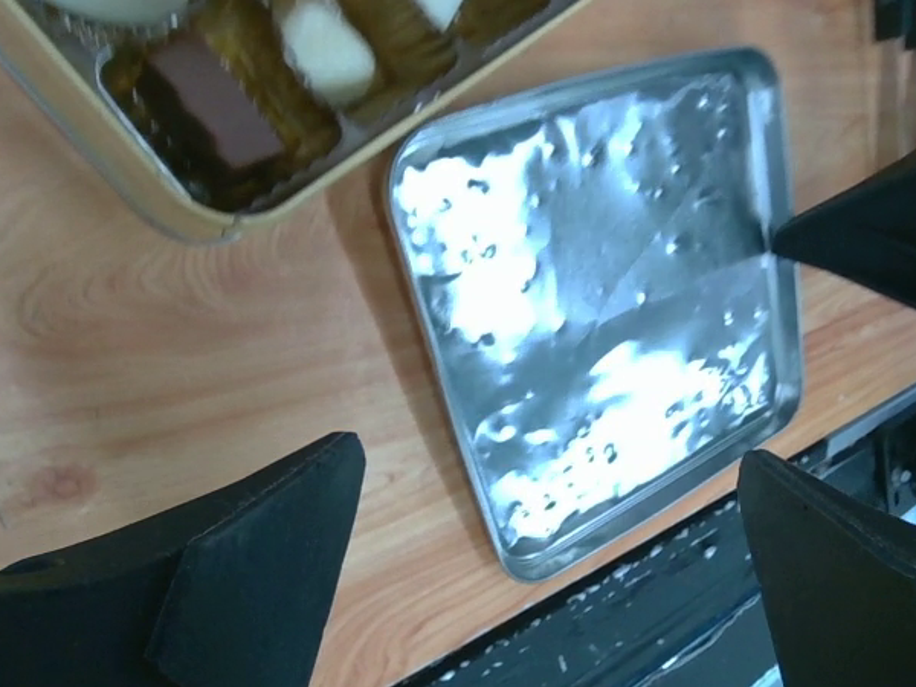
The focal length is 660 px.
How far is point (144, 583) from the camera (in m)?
0.070
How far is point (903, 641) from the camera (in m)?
0.076
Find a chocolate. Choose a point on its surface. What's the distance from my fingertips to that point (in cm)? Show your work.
Where the fingertips would meet: pixel (547, 455), depth: about 14.9 cm
Chocolate: pixel (199, 103), depth: about 16.1 cm
Forward = object depth - fingertip depth = 16.1 - 14.9 = 1.2 cm
Right of the fingertips: about -8.6 cm
Down from the fingertips: about -8.5 cm
Straight-line distance = sqrt(forward^2 + right^2 + down^2) = sqrt(1.2^2 + (-8.6)^2 + (-8.5)^2) = 12.2 cm
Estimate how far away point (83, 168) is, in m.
0.182
